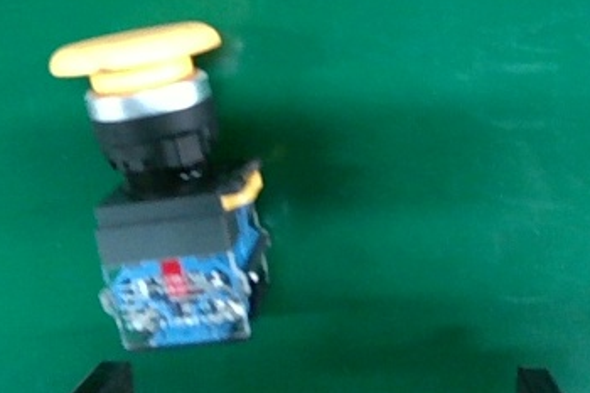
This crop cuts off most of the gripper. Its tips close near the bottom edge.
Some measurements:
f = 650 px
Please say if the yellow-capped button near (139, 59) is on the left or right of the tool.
left
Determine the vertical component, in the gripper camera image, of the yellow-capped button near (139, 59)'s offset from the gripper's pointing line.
up by 8.1 cm
